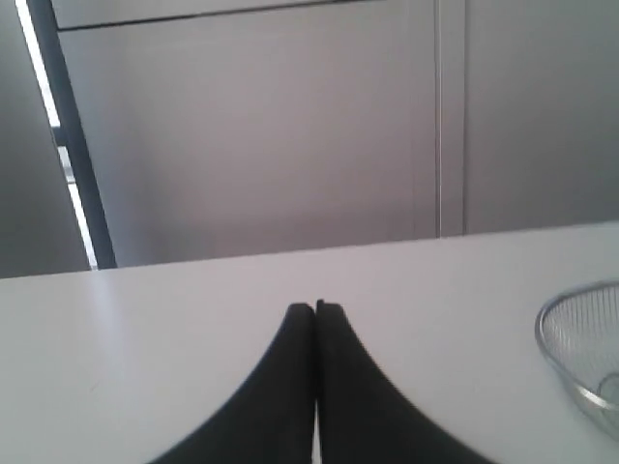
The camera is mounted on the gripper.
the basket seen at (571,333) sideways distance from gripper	Right 242 millimetres
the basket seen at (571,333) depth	446 millimetres
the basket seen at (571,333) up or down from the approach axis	Down
